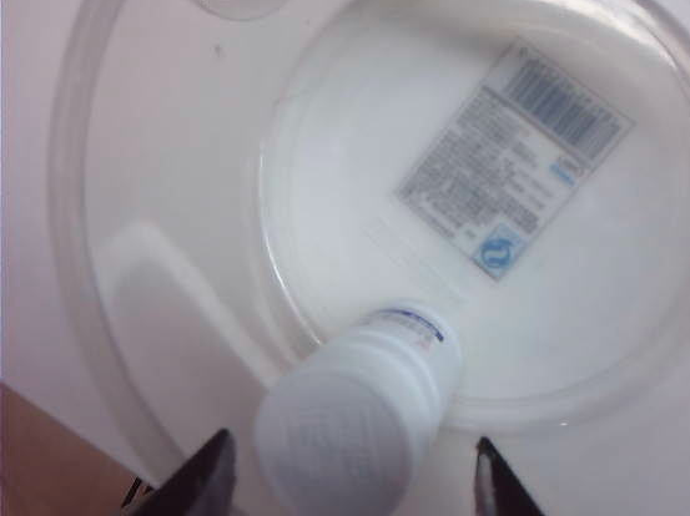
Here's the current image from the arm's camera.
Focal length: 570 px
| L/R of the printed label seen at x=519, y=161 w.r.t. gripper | right |
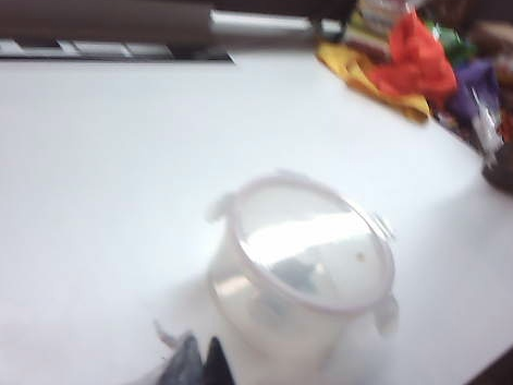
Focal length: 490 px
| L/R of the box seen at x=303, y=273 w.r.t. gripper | right |
